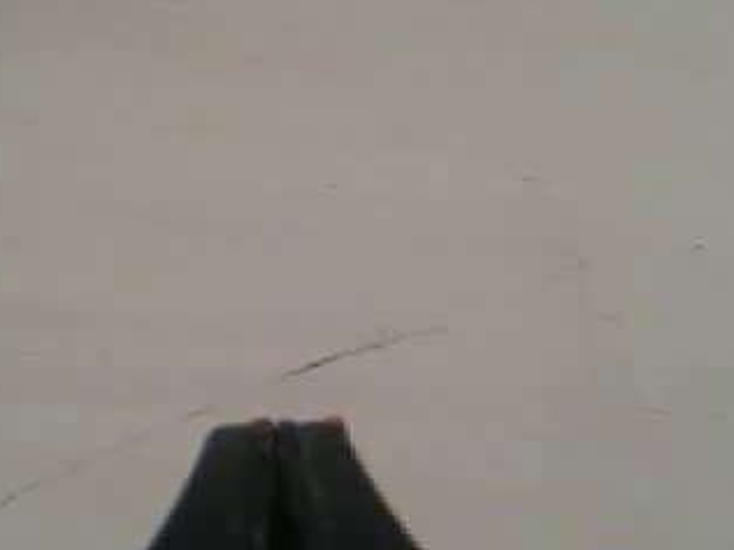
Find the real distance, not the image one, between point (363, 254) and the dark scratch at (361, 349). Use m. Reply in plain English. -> A straight line from point (363, 254) to the dark scratch at (361, 349) would be 0.054 metres long.
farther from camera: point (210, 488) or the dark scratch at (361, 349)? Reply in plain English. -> Depth comparison of point (210, 488) and the dark scratch at (361, 349): the farther is the dark scratch at (361, 349).
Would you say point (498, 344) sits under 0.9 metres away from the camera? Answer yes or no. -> Yes
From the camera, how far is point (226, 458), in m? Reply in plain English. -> Along the camera's viewing axis, point (226, 458) is 0.107 metres out.
